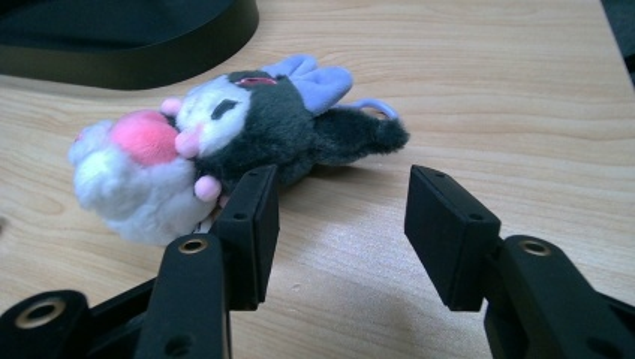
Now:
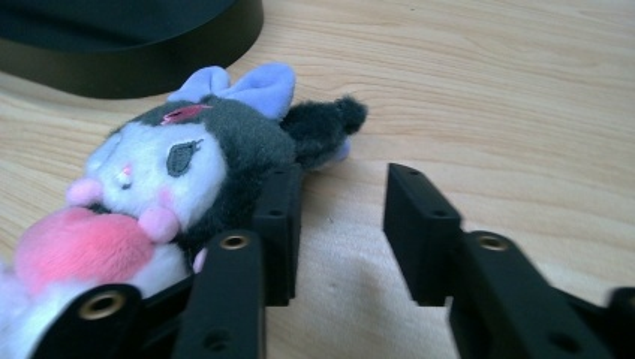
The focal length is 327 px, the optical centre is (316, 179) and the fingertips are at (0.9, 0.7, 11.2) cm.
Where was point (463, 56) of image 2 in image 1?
[425, 20]
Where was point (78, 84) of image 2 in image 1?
[121, 80]
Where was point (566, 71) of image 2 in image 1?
[511, 19]
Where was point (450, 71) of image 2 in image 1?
[413, 32]
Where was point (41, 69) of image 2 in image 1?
[91, 73]
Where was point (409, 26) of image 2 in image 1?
[378, 5]
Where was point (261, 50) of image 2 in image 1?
[258, 39]
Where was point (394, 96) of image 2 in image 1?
[368, 56]
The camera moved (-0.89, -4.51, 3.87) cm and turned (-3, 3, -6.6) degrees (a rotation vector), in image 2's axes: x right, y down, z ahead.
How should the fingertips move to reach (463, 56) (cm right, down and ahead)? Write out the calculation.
Same point in image 1: (425, 20)
Lens distortion: small
Without the rotation = (425, 20) rotated by (3, -3, 6.6) degrees = (427, 14)
Parallax in y = 14 - 56 = -42 px
Pixels from centre = 14 - 179 = -165 px
Depth = (focal length * move down - pixels from centre * move ahead) / parallax = (327 * (-4.51) - (-165) * 3.87) / (-42) = (-1474.77 - (-638.55)) / (-42) = -836.22 / (-42) = 19.9 cm
Right of the camera = (x - centre x) * depth / focal length = (463 - 316) * 19.9 / 327 = 8.9 cm
Down from the camera = (y - centre y) * depth / focal length = (56 - 179) * 19.9 / 327 = -7.5 cm
From the fingertips = (right, down, depth) - fingertips = (8.9, -7.5, 19.9) - (0.9, 0.7, 11.2) = (8.0, -8.2, 8.7) cm
Between the fingers? no
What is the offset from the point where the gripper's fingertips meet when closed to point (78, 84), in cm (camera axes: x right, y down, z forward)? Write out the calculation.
Same point in image 1: (121, 80)
Lens distortion: small
Without the rotation = (121, 80) rotated by (3, -3, 6.6) degrees = (107, 33)
Parallax in y = 33 - 84 = -51 px
Pixels from centre = 33 - 179 = -146 px
Depth = (focal length * move down - pixels from centre * move ahead) / parallax = (327 * (-4.51) - (-146) * 3.87) / (-51) = (-1474.77 - (-565.02)) / (-51) = -909.75 / (-51) = 17.8 cm
Right of the camera: about -13.2 cm
Down from the camera: about -5.2 cm
From the fingertips = (right, down, depth) - fingertips = (-13.2, -5.2, 17.8) - (0.9, 0.7, 11.2) = (-14.1, -5.9, 6.6) cm
Between the fingers? no
